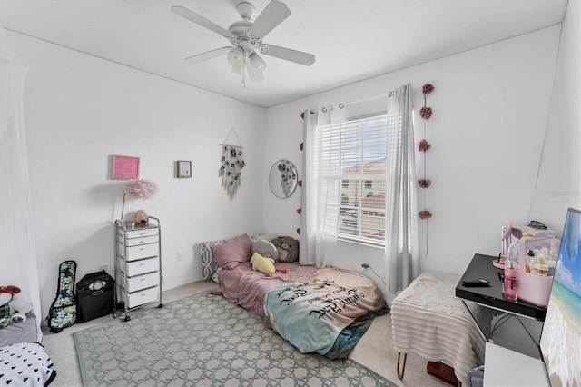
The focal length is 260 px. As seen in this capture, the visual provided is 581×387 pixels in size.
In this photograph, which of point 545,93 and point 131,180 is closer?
point 545,93

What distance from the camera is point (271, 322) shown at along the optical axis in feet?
7.76

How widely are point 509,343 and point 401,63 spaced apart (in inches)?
97.7

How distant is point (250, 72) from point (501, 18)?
1900 mm

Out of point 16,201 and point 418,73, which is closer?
point 16,201

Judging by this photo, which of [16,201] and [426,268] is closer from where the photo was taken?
[16,201]

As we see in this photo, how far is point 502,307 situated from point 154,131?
11.3ft

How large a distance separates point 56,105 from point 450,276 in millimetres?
3941

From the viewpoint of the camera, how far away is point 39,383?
1.43 metres

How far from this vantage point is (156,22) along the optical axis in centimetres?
198

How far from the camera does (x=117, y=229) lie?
272 centimetres

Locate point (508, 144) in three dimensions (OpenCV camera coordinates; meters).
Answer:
(1.80, -0.40, 2.12)

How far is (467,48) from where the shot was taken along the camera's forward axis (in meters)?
2.28

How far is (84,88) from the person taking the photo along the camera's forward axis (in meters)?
2.52

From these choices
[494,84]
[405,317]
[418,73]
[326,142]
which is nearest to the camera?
[405,317]

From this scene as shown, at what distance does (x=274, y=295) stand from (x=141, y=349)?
1.16 metres

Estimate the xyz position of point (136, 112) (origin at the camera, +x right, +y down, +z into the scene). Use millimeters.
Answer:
(-1724, -910, 2881)

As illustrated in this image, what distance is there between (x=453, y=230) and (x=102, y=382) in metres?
3.01

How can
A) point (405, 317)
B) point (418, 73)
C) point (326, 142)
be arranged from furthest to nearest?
1. point (326, 142)
2. point (418, 73)
3. point (405, 317)

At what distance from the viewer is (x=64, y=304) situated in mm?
2348

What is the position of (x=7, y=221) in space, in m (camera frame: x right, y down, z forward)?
(-2.09, 0.20, 1.90)

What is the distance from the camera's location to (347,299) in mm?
2424

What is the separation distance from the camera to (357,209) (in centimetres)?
312
